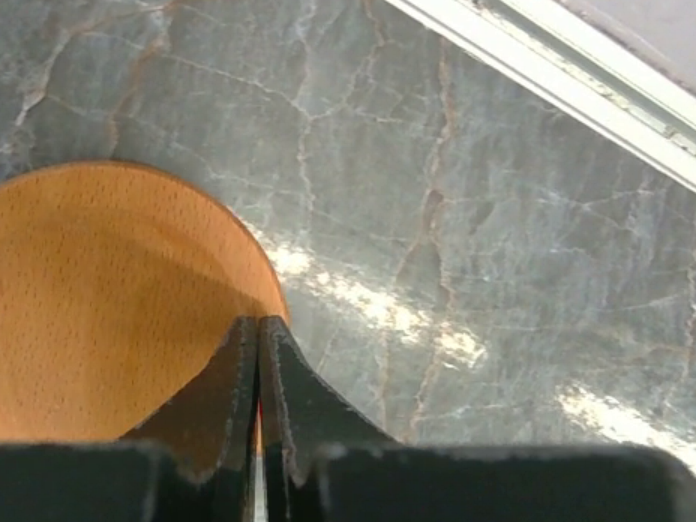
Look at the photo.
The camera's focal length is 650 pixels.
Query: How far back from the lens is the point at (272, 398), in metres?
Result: Roughly 0.096 m.
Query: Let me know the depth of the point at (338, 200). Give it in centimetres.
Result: Roughly 16.2 cm.
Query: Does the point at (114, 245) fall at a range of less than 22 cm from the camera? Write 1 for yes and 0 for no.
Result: 1
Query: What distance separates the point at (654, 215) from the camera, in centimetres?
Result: Roughly 19.0 cm.
